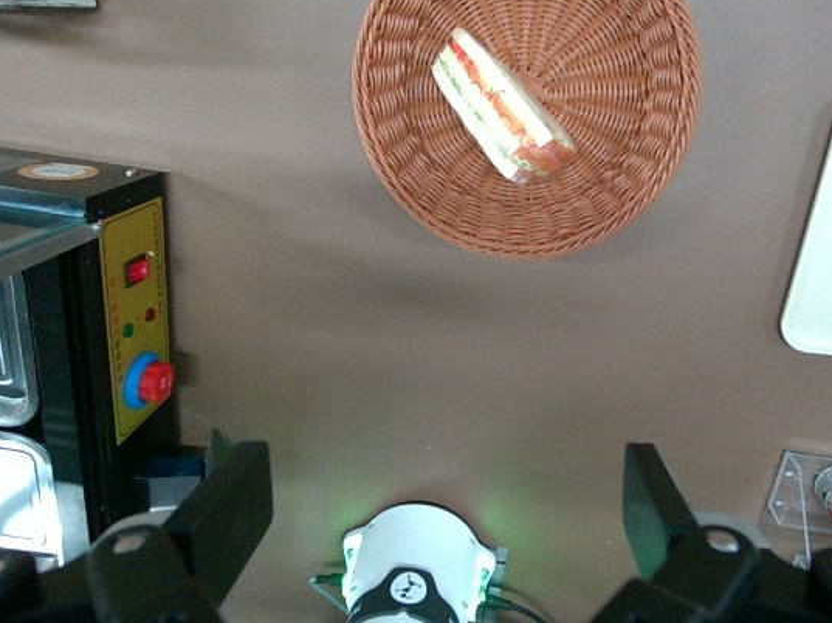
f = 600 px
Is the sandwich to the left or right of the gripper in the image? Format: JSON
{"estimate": "right"}

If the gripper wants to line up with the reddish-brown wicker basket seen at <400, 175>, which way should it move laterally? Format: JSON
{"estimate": "left"}

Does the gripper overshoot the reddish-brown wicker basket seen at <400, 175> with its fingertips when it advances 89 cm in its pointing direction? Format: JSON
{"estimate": true}

